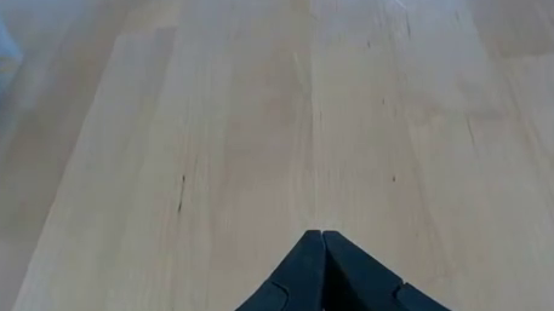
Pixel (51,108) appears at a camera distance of 25.0 centimetres.
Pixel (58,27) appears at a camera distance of 30.8 centimetres.
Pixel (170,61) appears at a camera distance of 25.6 centimetres.
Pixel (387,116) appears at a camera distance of 19.7 centimetres.
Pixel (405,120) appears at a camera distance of 19.4 centimetres.
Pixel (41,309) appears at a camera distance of 16.6 centimetres.
